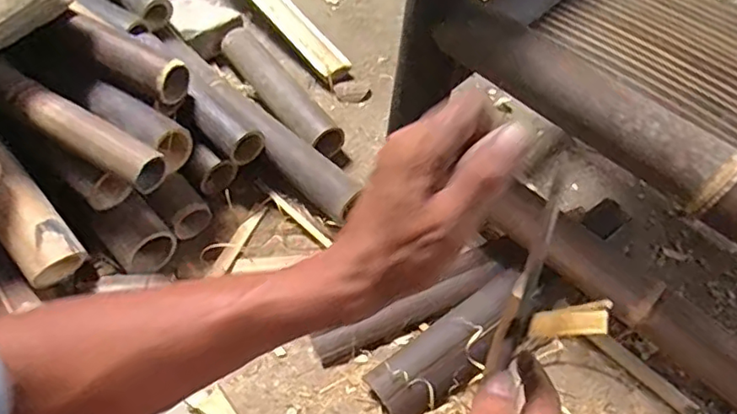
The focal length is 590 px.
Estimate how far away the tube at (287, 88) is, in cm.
100.2
